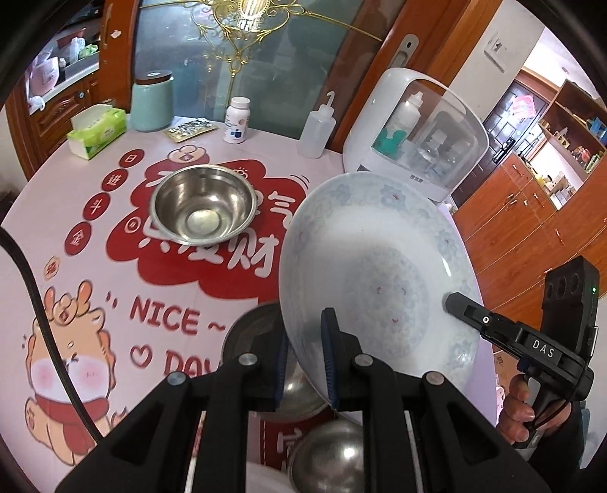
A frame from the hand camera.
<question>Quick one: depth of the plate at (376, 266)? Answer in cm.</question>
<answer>15.8cm</answer>
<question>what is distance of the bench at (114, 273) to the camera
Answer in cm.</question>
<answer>24.3cm</answer>
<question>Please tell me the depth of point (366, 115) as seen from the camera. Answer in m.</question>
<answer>0.401m</answer>
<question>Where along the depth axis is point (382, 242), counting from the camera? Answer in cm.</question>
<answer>16.6cm</answer>
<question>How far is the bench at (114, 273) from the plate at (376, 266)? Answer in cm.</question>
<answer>32.0cm</answer>
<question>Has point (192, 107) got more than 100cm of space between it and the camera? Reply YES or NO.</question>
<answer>NO</answer>
